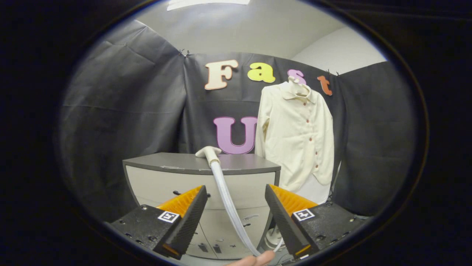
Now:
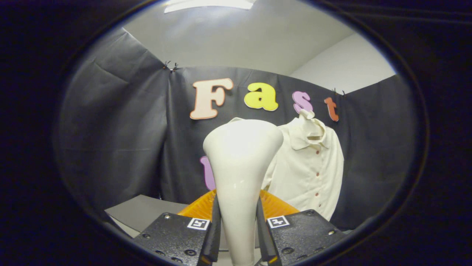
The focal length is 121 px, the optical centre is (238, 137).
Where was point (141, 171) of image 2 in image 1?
[163, 130]
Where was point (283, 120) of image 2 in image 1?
hidden
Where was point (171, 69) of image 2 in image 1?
[184, 55]
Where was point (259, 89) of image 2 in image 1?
[259, 67]
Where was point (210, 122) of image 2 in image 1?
[221, 91]
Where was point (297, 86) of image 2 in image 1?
[291, 65]
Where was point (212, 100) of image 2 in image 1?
[222, 75]
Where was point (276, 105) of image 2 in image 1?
[274, 78]
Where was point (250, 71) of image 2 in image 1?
[252, 55]
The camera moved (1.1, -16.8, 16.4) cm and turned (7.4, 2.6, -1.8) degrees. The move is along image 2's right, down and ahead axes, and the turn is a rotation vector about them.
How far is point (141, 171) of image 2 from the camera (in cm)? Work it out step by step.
Same point in image 1: (163, 130)
Lens distortion: too large to triangulate
Depth by eye ≈ 40.6 cm
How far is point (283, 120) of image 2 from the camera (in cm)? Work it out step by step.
Same point in image 1: hidden, so can't triangulate
Depth by eye ≈ 72.0 cm
